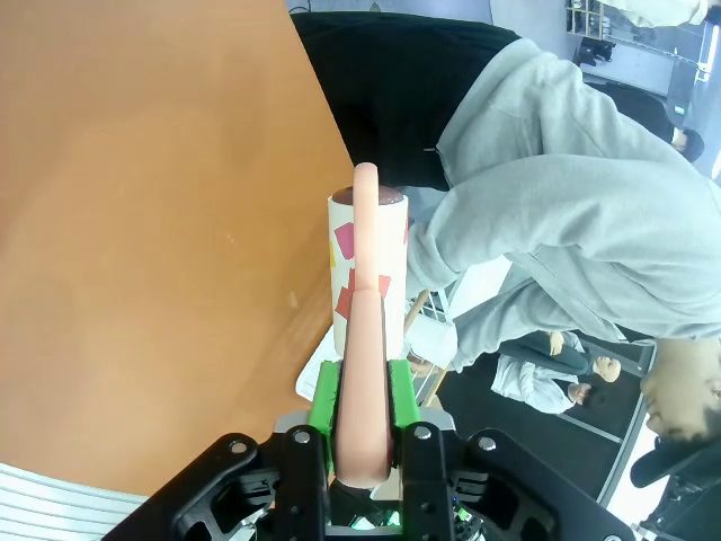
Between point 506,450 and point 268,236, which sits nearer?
point 506,450

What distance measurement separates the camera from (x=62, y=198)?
0.285 metres

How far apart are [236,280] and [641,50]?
5.280 m

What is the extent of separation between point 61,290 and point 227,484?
328 millimetres

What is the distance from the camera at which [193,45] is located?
333 millimetres

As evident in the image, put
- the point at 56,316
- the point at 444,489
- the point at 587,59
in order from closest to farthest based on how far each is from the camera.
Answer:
the point at 444,489 → the point at 56,316 → the point at 587,59

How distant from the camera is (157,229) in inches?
15.09

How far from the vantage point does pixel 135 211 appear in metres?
0.355

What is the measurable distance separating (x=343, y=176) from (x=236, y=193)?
20.9 centimetres

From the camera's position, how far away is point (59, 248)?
29.6 centimetres

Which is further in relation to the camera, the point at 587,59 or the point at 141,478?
the point at 587,59

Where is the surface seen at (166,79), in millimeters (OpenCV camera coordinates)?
(-184, -187, 326)

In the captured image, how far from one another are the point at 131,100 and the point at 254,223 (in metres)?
0.226

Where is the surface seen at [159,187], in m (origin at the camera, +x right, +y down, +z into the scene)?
(-0.200, -0.089, 0.368)

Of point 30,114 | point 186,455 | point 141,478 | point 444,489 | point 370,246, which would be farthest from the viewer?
point 186,455

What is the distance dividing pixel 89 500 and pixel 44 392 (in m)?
0.214

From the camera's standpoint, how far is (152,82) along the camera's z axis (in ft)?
1.039

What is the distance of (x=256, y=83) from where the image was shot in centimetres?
41.8

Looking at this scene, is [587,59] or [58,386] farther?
[587,59]

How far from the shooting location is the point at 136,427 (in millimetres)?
433

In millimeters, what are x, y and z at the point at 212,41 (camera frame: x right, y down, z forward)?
(-150, -240, 349)

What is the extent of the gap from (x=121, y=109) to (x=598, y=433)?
505.2 cm

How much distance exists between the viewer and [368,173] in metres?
0.184
